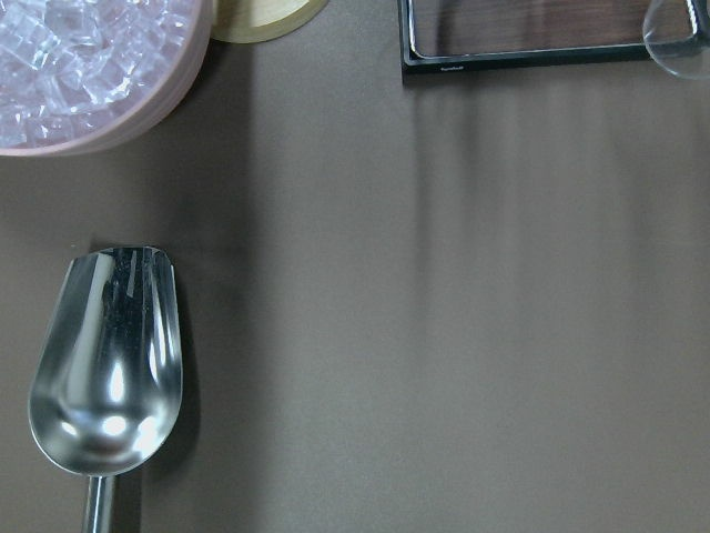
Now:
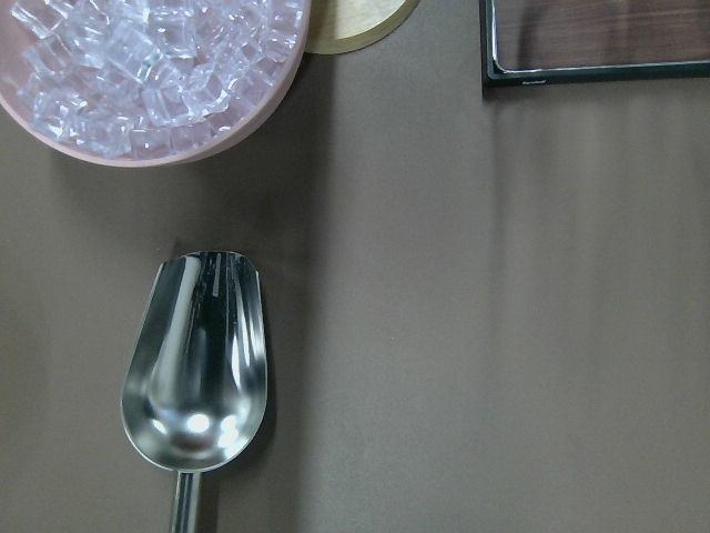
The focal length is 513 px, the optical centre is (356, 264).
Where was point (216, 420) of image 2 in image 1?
[134, 422]
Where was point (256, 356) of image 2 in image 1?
[173, 356]
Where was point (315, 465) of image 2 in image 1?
[242, 465]
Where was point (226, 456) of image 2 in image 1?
[141, 459]
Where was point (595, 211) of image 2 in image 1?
[518, 197]
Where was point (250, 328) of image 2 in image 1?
[166, 326]
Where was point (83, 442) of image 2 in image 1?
out of view
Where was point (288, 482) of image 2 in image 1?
[215, 484]
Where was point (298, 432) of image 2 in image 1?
[224, 432]
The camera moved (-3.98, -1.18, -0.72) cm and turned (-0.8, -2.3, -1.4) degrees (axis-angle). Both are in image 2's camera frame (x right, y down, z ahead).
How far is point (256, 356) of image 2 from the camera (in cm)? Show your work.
Same point in image 1: (173, 356)
Lens distortion: small
Corrected for the turn = (173, 356) rotated by (0.8, 2.3, 1.4) degrees = (194, 343)
Shift in x = 194 - 256 = -62 px
Pixels from centre = 194 - 356 = -162 px
Depth = (focal length · move right - pixels from centre · move ahead) / shift = (513 · (-3.98) - (-162) · (-0.72)) / (-62) = (-2041.74 - 116.64) / (-62) = -2158.38 / (-62) = 34.8 cm
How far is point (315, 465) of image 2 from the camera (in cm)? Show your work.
Same point in image 1: (242, 465)
Lens distortion: small
Corrected for the turn = (242, 465) rotated by (0.8, 2.3, 1.4) degrees = (259, 453)
Shift in x = 259 - 315 = -56 px
Pixels from centre = 259 - 356 = -97 px
Depth = (focal length · move right - pixels from centre · move ahead) / shift = (513 · (-3.98) - (-97) · (-0.72)) / (-56) = (-2041.74 - 69.84) / (-56) = -2111.58 / (-56) = 37.7 cm
